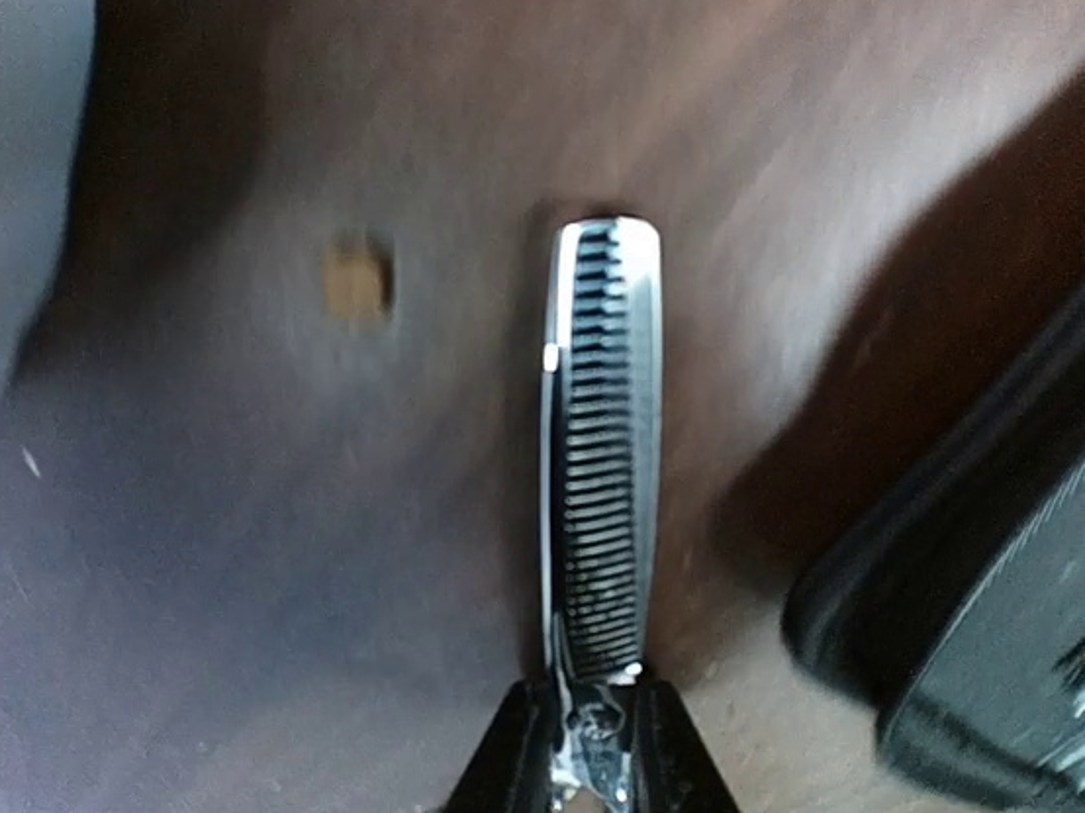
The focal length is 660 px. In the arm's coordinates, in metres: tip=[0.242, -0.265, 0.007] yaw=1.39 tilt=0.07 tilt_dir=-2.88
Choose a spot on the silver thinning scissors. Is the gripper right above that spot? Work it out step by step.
Silver thinning scissors: at (606, 449)
Spot straight below the gripper: (591, 712)
Offset right in the picture ≈ 0.001 m
Offset up in the picture ≈ 0.048 m
Picture right, in the arm's axes = (cos(yaw), sin(yaw)) = (cos(1.39), sin(1.39)) = (0.180, 0.984)
Picture up, in the arm's axes = (-sin(yaw), cos(yaw)) = (-0.984, 0.180)
Move = offset right × picture right + offset up × picture up = 0.001 × (0.180, 0.984) + 0.048 × (-0.984, 0.180) = (-0.047, 0.010) m
New position = tip + move = (0.242, -0.265) + (-0.047, 0.010) = (0.195, -0.255) m
Length of the move = √((-0.047)² + 0.010²) = 0.048 m
Lined up (within 0.02 m)? 0.048 ≥ 0.02, so no
